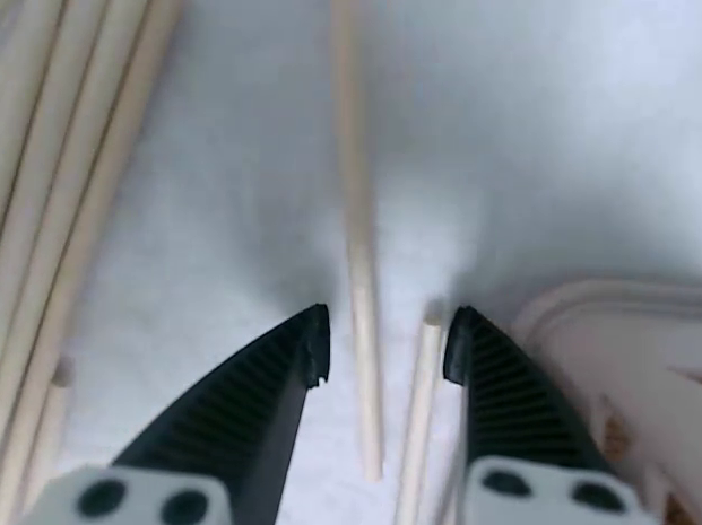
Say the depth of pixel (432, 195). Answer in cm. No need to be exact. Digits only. 11
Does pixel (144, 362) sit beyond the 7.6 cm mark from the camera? yes
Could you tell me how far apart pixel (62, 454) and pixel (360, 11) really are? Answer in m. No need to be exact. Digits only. 0.13
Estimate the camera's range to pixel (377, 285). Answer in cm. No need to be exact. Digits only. 12
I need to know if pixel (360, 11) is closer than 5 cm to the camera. no
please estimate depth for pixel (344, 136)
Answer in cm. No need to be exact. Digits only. 11
